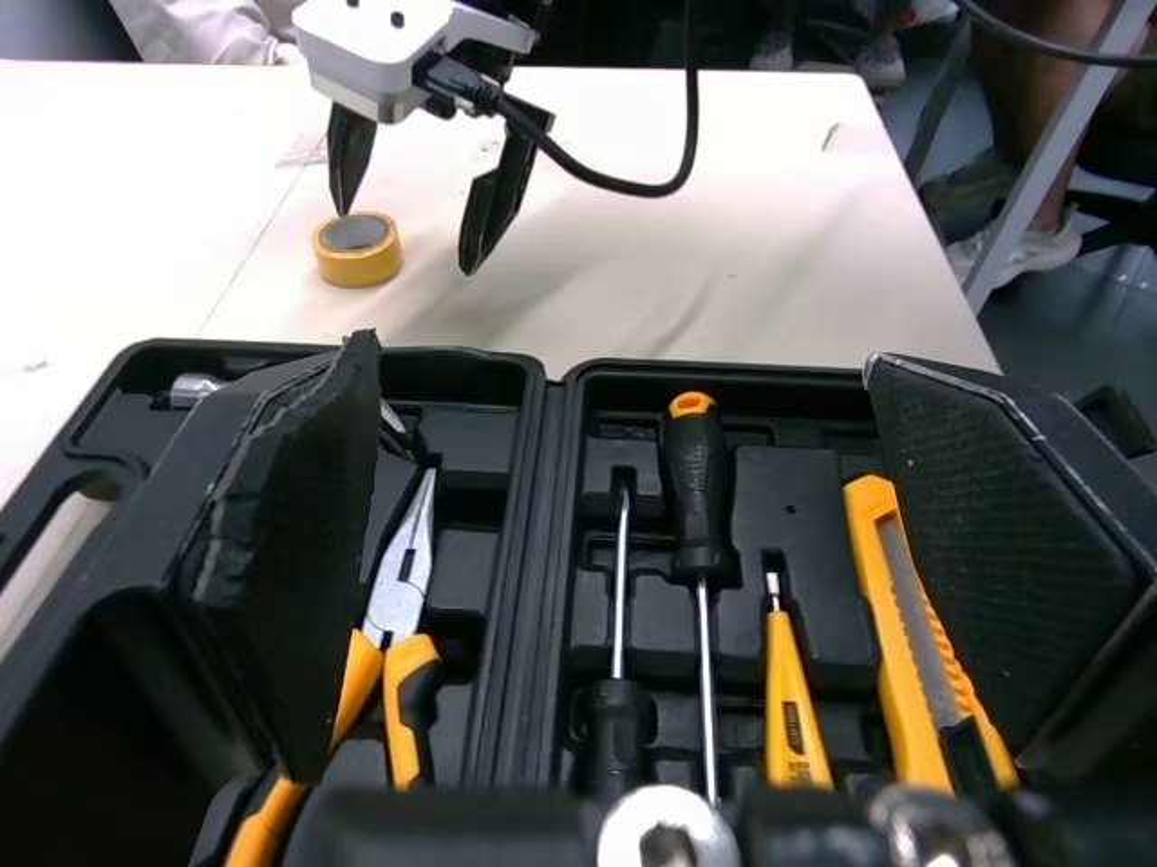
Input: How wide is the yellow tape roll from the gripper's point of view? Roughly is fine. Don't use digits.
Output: Forty-seven millimetres.
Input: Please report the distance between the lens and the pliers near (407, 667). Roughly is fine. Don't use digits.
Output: Two hundred fifteen millimetres.
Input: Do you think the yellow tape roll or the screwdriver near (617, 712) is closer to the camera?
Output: The screwdriver.
